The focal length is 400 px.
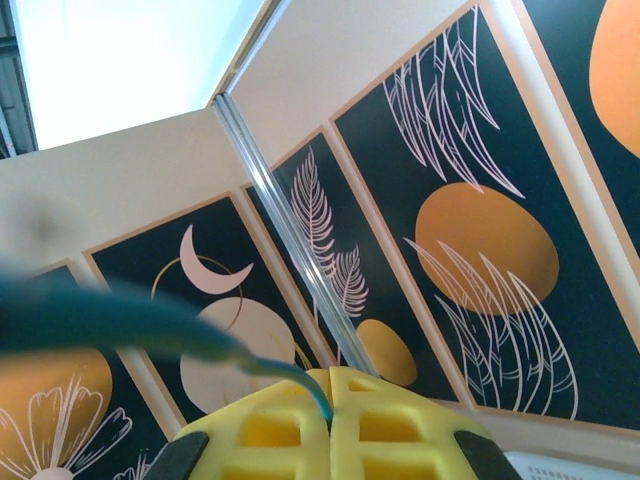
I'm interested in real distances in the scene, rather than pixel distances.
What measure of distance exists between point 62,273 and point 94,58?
6.636ft

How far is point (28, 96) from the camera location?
7.889ft

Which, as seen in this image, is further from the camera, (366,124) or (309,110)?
(309,110)

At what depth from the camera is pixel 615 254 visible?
473 mm

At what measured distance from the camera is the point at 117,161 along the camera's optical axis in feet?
2.567

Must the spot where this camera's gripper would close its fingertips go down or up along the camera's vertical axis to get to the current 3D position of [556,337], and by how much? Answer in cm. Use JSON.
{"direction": "down", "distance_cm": 10.3}

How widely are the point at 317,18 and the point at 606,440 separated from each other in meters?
0.797

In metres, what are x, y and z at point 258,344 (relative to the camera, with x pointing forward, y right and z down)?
(0.868, -0.135, 0.221)

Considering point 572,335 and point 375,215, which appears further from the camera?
point 375,215

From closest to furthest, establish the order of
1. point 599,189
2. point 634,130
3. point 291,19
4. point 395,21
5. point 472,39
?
1. point 634,130
2. point 599,189
3. point 472,39
4. point 395,21
5. point 291,19

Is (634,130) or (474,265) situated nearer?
(634,130)

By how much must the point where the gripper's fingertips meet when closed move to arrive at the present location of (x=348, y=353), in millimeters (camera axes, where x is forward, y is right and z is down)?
(875, 68, 234)

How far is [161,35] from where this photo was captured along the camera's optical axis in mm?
2142

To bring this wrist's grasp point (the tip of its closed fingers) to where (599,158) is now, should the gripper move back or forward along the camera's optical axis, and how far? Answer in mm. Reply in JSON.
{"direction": "forward", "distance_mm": 350}

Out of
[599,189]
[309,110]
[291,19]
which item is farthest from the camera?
[309,110]

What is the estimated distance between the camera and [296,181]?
2.881 ft

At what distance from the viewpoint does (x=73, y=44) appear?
2.064 metres

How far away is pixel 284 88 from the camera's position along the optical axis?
2.539 feet

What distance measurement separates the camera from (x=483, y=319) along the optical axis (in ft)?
2.176

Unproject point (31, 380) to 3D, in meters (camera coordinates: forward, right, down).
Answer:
(0.646, -0.476, 0.225)

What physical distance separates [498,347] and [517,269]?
0.541ft

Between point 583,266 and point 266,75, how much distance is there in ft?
2.134

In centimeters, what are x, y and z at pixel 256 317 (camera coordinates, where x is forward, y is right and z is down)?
(87.9, -14.1, 16.3)

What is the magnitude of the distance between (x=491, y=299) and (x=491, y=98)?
31.1 centimetres

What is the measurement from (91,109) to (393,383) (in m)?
2.763

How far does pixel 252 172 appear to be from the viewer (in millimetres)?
931

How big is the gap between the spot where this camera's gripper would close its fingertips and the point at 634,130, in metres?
0.481
